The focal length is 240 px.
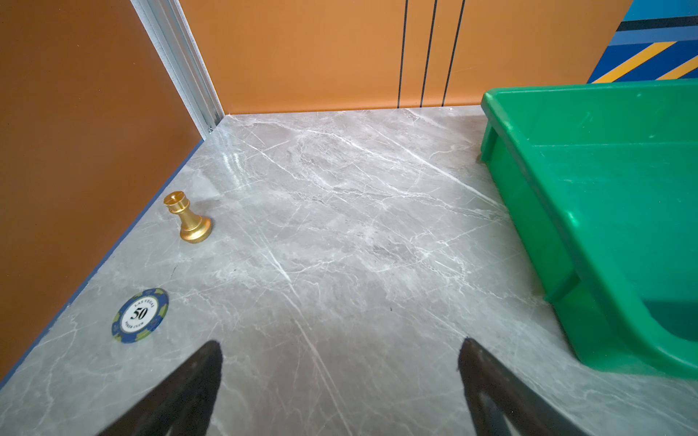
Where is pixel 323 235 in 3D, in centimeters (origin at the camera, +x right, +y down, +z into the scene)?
(-1.8, 1.9, 23.1)

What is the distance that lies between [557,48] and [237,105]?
51.0 cm

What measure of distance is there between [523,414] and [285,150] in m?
0.324

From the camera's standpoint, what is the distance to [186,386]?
0.236 feet

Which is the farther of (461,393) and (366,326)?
(366,326)

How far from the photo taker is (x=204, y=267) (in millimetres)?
220

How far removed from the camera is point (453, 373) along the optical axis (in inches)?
5.96

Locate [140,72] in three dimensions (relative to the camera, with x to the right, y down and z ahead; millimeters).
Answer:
(-275, -182, 334)

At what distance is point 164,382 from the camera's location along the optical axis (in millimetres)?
70

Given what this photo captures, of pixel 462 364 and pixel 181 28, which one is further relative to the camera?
pixel 181 28

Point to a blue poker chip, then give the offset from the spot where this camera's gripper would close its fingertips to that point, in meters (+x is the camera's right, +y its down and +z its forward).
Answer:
(139, 315), offset (-0.160, 0.025, 0.097)

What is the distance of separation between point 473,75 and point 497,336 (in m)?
0.367

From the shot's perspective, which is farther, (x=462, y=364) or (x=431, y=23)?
(x=431, y=23)

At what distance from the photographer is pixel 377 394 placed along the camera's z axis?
148mm

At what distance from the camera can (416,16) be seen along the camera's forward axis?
1.108 ft

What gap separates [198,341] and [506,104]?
348mm

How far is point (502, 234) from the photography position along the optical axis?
0.706 ft

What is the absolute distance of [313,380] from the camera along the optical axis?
156mm
